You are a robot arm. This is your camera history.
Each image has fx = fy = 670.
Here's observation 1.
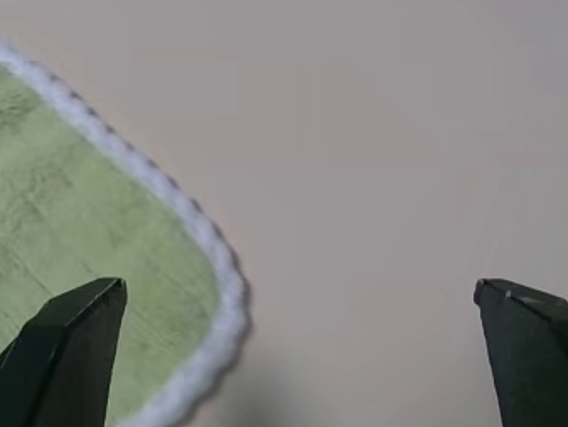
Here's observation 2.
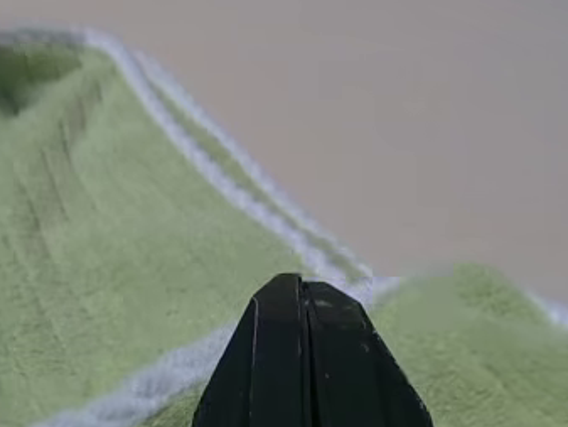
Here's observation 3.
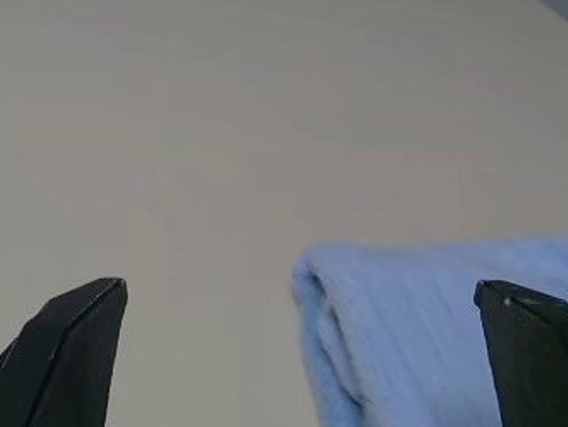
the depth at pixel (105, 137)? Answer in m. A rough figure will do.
0.35
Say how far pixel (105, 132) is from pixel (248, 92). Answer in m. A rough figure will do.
0.12
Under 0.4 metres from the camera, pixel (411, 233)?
Yes.
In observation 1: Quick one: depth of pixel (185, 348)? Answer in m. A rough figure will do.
0.17
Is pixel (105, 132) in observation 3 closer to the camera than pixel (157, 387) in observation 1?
No.
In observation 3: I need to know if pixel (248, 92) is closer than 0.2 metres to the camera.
No.
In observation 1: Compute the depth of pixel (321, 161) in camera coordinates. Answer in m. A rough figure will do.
0.20
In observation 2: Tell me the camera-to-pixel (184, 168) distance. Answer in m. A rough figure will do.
0.24
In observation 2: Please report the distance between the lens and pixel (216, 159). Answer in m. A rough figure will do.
0.25
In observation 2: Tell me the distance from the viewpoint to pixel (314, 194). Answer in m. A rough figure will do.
0.24
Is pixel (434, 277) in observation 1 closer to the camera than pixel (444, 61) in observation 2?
Yes.
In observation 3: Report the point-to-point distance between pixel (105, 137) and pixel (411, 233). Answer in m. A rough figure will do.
0.17
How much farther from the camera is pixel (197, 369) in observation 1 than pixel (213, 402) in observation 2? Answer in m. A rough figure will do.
0.08
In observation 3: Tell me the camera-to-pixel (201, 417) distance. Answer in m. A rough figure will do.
0.20
